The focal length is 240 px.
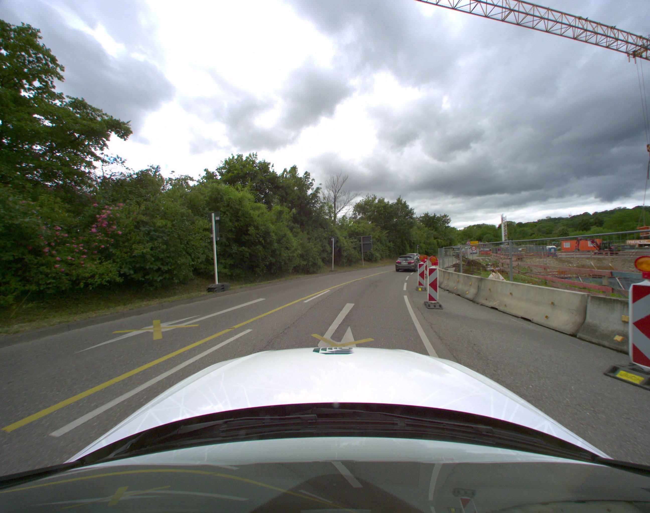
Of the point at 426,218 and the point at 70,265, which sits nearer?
the point at 70,265

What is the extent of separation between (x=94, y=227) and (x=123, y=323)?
3.92 m

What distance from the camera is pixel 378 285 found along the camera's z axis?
1255 centimetres

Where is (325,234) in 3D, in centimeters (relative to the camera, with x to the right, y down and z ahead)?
(-37, -172, 2075)

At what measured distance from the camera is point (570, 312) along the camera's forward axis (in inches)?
193

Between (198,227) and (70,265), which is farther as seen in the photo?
(198,227)

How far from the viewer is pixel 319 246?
1953 centimetres

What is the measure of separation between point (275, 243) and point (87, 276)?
7.69 metres

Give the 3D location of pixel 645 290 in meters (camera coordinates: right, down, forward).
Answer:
(3.97, 0.44, 3.05)

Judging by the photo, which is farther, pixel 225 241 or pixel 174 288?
pixel 225 241

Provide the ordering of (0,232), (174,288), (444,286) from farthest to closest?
(444,286) > (174,288) > (0,232)

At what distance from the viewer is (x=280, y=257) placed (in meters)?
14.3

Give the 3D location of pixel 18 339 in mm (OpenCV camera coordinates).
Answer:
(-5415, 1455, 4238)

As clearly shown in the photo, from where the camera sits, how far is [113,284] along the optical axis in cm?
820

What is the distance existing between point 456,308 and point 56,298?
36.9ft

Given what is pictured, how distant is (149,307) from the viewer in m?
6.57

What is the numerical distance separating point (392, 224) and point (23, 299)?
131 ft

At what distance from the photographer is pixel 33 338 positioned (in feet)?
14.5

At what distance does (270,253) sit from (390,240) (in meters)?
30.1

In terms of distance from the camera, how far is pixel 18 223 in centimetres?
498

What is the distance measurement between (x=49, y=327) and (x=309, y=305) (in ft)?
18.3

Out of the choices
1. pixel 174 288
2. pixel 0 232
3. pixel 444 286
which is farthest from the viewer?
pixel 444 286

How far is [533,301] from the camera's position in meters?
5.83
